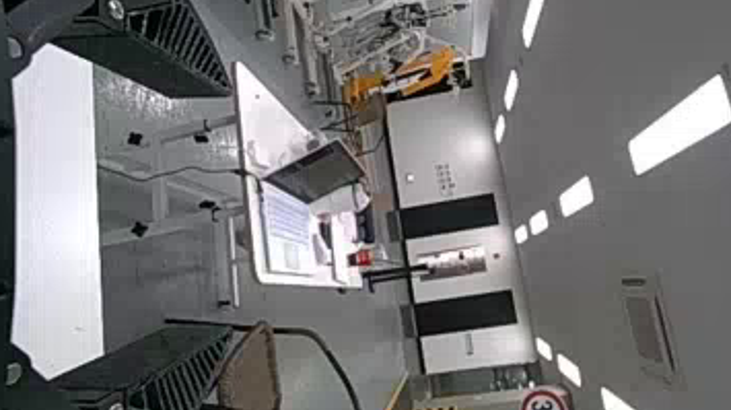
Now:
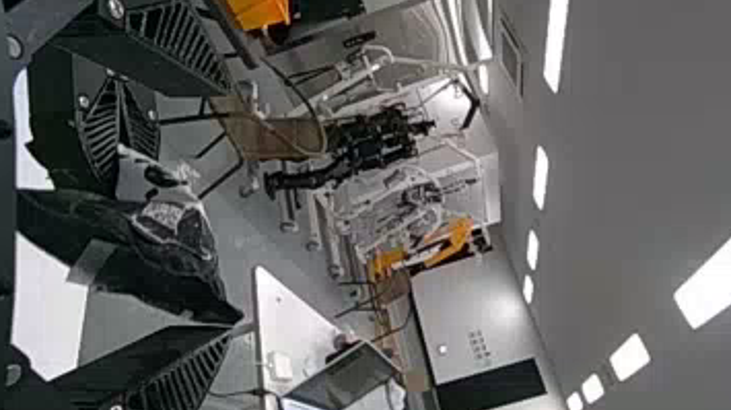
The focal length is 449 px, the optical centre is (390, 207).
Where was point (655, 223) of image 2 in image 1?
[632, 72]
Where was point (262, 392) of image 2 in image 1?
[244, 172]
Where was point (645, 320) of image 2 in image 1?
[597, 164]
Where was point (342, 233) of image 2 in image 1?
[320, 50]
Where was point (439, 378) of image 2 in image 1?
[404, 202]
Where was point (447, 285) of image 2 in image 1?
[422, 117]
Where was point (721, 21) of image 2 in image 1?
out of view
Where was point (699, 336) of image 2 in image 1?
[641, 181]
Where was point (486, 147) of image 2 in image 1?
out of view
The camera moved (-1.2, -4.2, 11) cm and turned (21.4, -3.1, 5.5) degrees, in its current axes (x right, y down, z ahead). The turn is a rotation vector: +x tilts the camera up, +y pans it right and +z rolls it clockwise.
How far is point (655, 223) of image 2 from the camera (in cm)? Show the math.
In image 1: (632, 72)
Lens distortion: small
With the camera's turn undone = (632, 72) rotated by (-21.4, 3.1, -5.5) degrees = (646, 219)
Parallax in x = 646 - 655 = -9 px, too small to triangulate
Depth by eye ≈ 340.9 cm
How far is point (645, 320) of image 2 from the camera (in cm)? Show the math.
In image 1: (597, 164)
Lens distortion: small
With the camera's turn undone = (597, 164) rotated by (-21.4, 3.1, -5.5) degrees = (636, 314)
Parallax in x = 636 - 645 = -9 px, too small to triangulate
Depth by eye ≈ 416.1 cm
